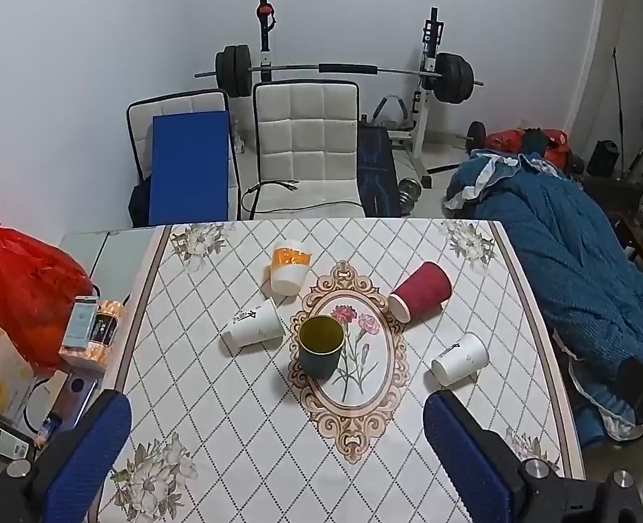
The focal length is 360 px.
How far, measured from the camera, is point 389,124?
2.473 metres

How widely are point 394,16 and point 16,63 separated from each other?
2.088 meters

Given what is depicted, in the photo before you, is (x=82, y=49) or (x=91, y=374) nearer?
(x=91, y=374)

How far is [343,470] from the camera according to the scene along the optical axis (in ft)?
1.627

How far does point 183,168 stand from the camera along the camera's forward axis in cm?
123.2

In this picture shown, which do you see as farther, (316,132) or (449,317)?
(316,132)

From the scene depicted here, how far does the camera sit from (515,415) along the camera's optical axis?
22.03 inches

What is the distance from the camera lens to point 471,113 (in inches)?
96.30

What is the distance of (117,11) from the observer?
0.929 m

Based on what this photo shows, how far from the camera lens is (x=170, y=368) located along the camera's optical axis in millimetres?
597

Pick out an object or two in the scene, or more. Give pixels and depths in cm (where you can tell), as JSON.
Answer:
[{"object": "orange-and-white cup", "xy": [289, 268], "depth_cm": 68.9}, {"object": "red bag", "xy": [24, 282], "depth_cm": 50.9}, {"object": "dark green cup", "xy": [320, 353]}, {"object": "patterned tablecloth", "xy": [261, 475], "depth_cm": 48.3}, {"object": "blue quilt", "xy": [583, 264], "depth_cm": 133.2}, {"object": "red cup", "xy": [422, 291], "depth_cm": 65.7}]

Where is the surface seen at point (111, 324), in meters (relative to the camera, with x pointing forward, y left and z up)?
(0.595, 0.400, -0.118)

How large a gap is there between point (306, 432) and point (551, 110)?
313.2 centimetres

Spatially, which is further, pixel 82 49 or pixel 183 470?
pixel 82 49

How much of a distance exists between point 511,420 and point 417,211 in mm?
1645

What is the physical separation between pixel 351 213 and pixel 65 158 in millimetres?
1012

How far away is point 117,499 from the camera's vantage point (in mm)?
419

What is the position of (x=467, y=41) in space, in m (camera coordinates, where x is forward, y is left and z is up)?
(1.983, -1.048, 1.506)
